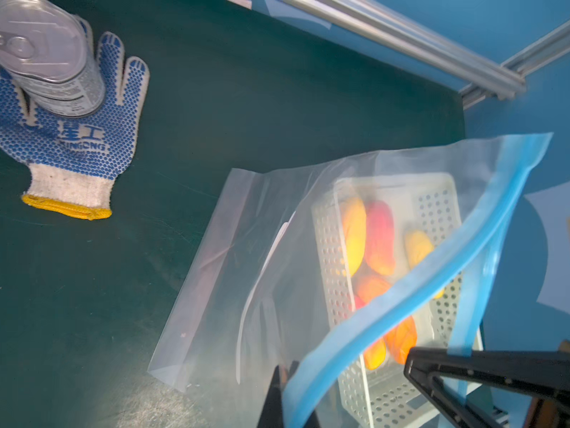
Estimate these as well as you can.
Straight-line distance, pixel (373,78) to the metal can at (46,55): 46.5 centimeters.
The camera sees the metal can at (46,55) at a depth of 22.6 centimeters.
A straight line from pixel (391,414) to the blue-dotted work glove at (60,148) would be 50.7 centimeters long.
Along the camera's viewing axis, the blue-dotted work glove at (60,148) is 26.4 centimeters out.
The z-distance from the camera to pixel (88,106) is 27.3 centimeters.
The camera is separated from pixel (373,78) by 47.2 centimeters.
